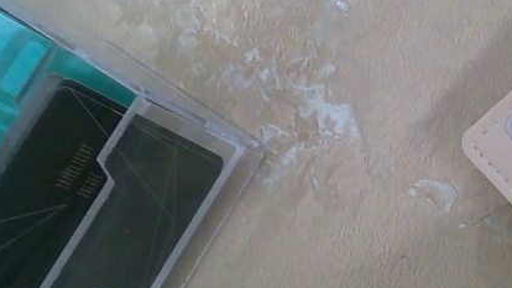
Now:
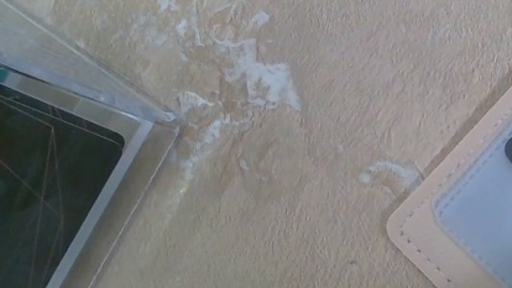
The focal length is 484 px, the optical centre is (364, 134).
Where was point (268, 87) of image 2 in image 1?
[335, 122]
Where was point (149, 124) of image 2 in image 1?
[242, 148]
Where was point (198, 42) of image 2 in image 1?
[278, 86]
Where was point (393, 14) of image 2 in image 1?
[433, 68]
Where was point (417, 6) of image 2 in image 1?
[451, 62]
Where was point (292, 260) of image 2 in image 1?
[354, 255]
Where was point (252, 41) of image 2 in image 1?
[322, 86]
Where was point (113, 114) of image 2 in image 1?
[218, 140]
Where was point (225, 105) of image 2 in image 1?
[300, 135]
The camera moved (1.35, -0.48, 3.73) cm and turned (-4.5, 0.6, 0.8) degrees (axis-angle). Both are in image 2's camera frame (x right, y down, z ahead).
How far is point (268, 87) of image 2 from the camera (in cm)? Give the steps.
Same point in image 1: (335, 122)
Lens distortion: small
Corrected for the turn = (335, 122) rotated by (4.5, -0.6, -0.8) degrees = (329, 84)
Parallax in x = 329 - 268 = 61 px
Pixels from centre = 329 - 364 = -35 px
Depth = (focal length × move right - pixels from centre × move ahead) / parallax = (484 × 1.35 - (-35) × 3.73) / 61 = (653.4 - (-130.55)) / 61 = 783.95 / 61 = 12.9 cm
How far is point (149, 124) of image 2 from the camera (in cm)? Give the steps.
Same point in image 1: (242, 148)
Lens distortion: small
Corrected for the turn = (242, 148) rotated by (4.5, -0.6, -0.8) degrees = (236, 112)
Parallax in x = 236 - 149 = 87 px
Pixels from centre = 236 - 364 = -128 px
Depth = (focal length × move right - pixels from centre × move ahead) / parallax = (484 × 1.35 - (-128) × 3.73) / 87 = (653.4 - (-477.44)) / 87 = 1130.84 / 87 = 13.0 cm
